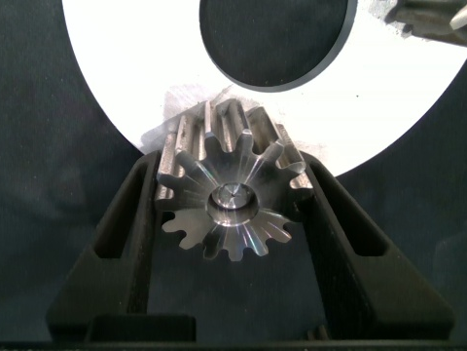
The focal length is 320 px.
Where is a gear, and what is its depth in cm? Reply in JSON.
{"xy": [232, 165], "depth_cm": 9.7}
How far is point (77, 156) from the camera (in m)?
0.134
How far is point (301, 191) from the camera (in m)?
0.096
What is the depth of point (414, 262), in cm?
16.6
